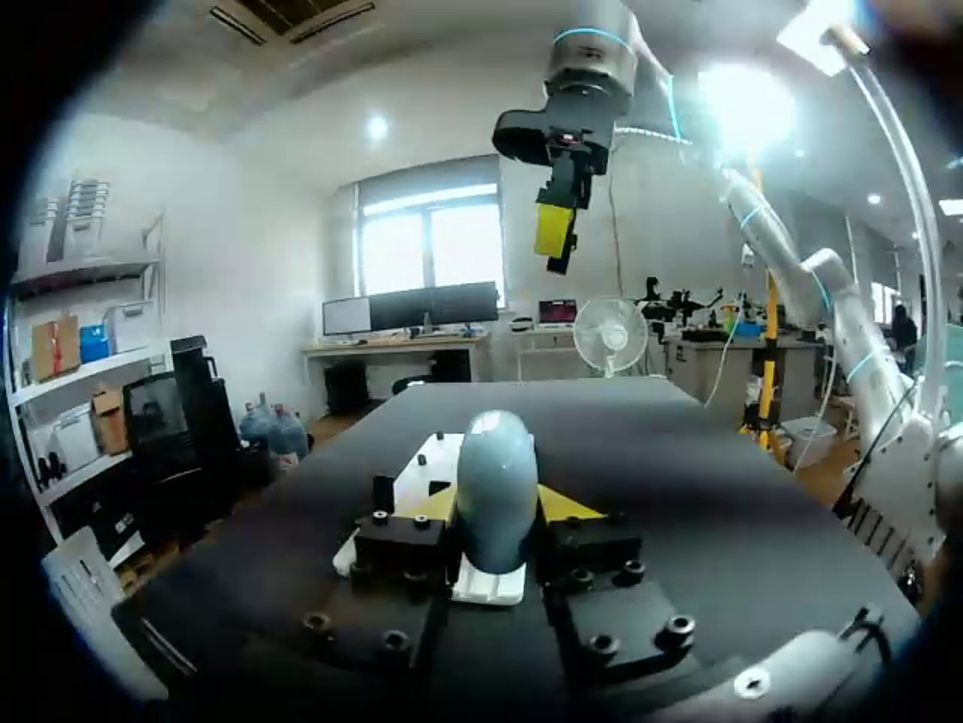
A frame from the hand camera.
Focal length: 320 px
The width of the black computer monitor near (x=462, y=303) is 0.32 m.
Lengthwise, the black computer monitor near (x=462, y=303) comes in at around 0.55 m.
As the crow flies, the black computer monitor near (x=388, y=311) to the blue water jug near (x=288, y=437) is 1.43 m.
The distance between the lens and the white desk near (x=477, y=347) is 2.29 m.
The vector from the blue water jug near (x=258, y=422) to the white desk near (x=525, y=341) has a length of 2.07 m.
